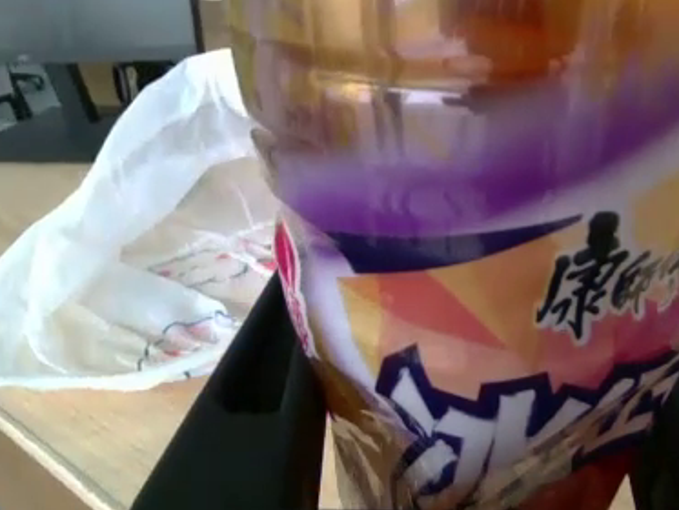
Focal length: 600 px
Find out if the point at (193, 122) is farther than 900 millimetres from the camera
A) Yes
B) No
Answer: B) No
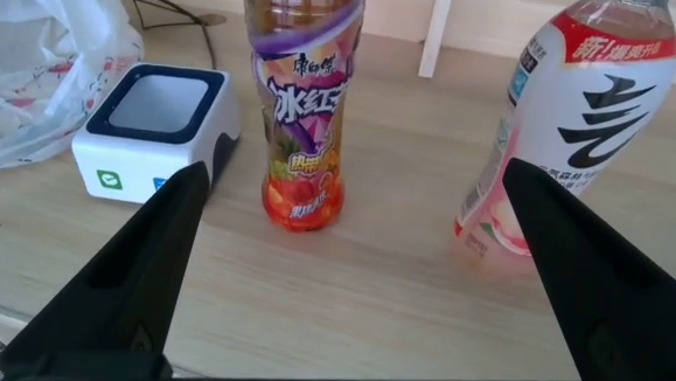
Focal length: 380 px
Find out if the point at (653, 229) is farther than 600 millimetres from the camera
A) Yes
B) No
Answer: B) No
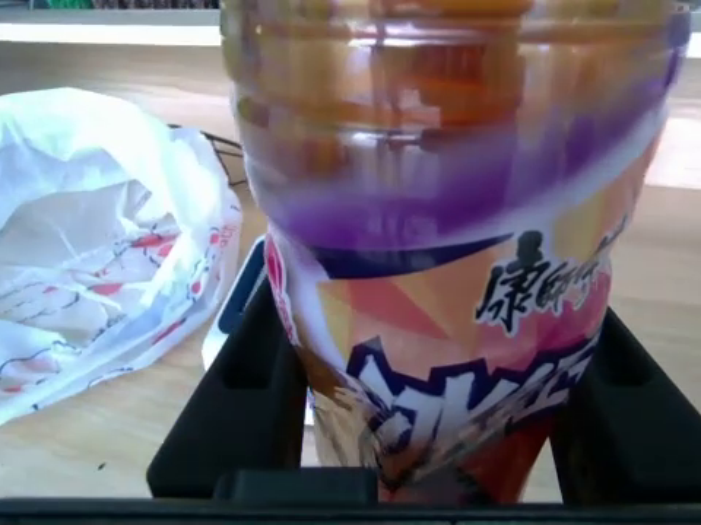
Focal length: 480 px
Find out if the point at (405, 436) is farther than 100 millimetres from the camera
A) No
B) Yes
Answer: A) No
